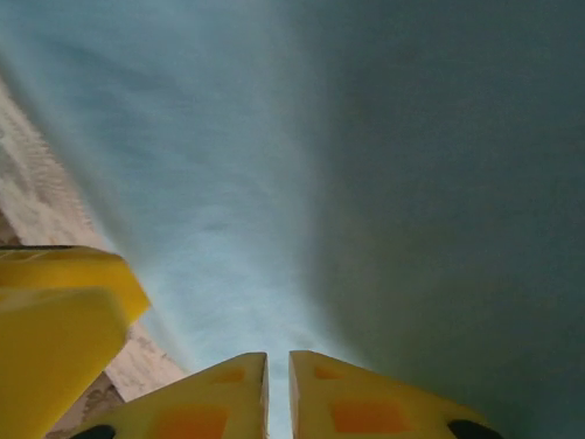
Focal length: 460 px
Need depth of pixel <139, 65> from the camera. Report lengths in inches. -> 5.5 in or so.
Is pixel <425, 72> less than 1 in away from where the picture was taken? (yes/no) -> no
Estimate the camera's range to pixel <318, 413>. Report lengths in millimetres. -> Around 67 mm.
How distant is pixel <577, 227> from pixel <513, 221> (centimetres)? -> ~1.0 cm
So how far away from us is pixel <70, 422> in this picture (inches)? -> 26.7 in, roughly.
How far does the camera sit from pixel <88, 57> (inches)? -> The depth is 6.2 in.
